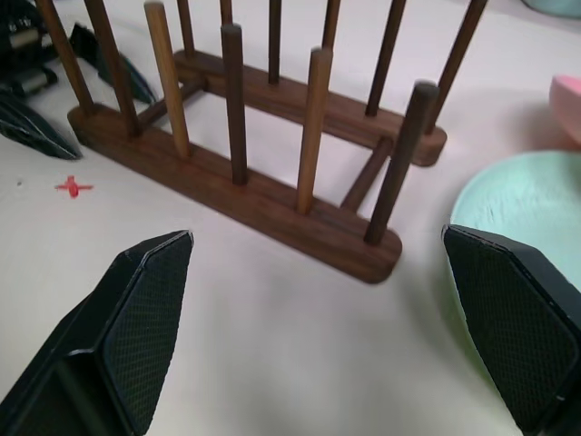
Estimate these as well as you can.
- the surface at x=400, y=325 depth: 166 millimetres
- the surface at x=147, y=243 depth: 82 millimetres
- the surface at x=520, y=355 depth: 70 millimetres
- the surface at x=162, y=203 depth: 211 millimetres
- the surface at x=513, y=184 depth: 203 millimetres
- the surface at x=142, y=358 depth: 68 millimetres
